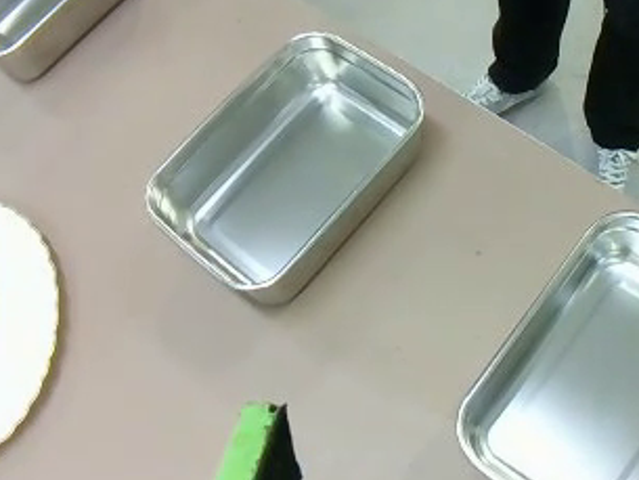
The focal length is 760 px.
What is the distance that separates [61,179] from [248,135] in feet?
0.57

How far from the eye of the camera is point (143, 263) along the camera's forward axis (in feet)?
1.85

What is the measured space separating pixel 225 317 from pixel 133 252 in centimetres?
9.7

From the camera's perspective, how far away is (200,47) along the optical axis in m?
0.64

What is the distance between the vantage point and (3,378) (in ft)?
1.77

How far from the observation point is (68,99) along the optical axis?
650mm

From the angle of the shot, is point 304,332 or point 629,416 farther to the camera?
point 304,332

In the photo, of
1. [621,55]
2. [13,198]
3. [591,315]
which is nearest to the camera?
[591,315]

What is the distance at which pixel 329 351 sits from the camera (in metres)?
0.50

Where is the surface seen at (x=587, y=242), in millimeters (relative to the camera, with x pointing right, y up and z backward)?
(162, -2, -438)

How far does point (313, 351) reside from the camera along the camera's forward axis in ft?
1.66

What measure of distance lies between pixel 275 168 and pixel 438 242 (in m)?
0.14

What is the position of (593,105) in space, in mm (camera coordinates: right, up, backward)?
(516, 255, -1348)

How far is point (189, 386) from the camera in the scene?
515 mm

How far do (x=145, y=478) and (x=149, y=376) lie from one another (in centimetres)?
7.3

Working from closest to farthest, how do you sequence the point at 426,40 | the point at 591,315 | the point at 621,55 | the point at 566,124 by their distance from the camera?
the point at 591,315, the point at 621,55, the point at 566,124, the point at 426,40

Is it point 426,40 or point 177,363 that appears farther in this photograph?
point 426,40

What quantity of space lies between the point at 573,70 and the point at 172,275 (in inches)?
51.05

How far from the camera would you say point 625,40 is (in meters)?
1.12

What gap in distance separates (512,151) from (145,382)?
31.1 centimetres

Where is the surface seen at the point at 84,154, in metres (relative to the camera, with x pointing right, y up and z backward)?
(-0.201, 0.070, -0.620)

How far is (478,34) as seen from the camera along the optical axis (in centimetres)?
170.5

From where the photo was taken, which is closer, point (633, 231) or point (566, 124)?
point (633, 231)
